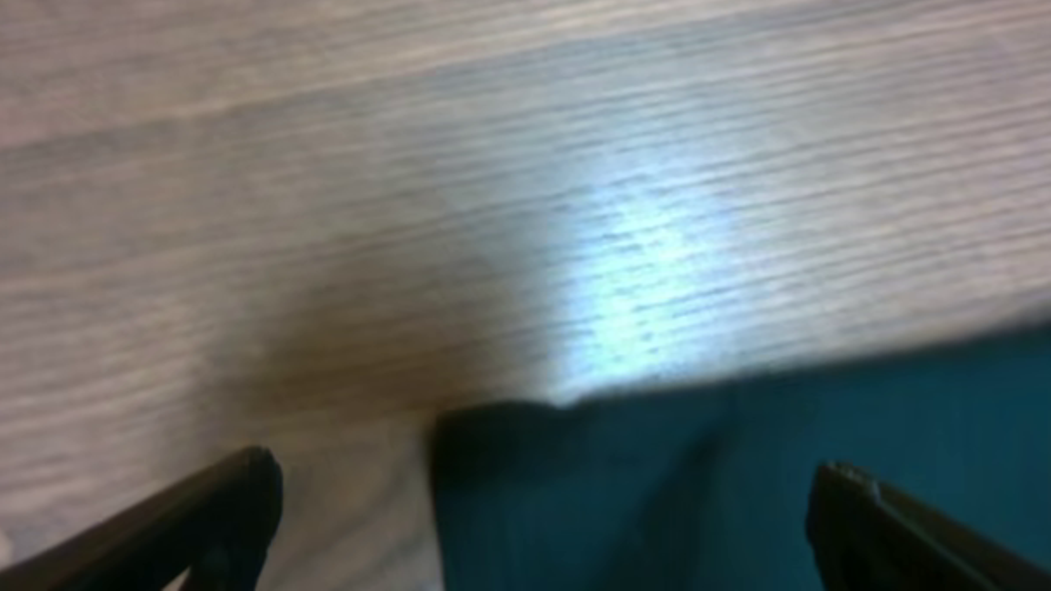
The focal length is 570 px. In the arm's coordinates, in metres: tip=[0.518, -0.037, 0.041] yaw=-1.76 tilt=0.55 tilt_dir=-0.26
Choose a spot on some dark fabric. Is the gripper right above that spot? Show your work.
Dark fabric: at (634, 494)
Going straight down, the gripper lands at: (537, 432)
Offset right in the image ≈ 0.024 m
Offset up in the image ≈ -0.016 m
Image right, in the arm's axes = (cos(yaw), sin(yaw)) = (cos(-1.76), sin(-1.76)) = (-0.188, -0.982)
Image up, in the arm's axes = (-sin(yaw), cos(yaw)) = (0.982, -0.188)
Move = offset right × image right + offset up × image up = 0.024 × (-0.188, -0.982) + (-0.016) × (0.982, -0.188) = (-0.020, -0.021) m
Target = tip + move = (0.518, -0.037) + (-0.020, -0.021) = (0.498, -0.058) m
Distance to move = √((-0.020)² + (-0.021)²) = 0.029 m
Lined up (within 0.02 m)? 0.029 ≥ 0.02, so no
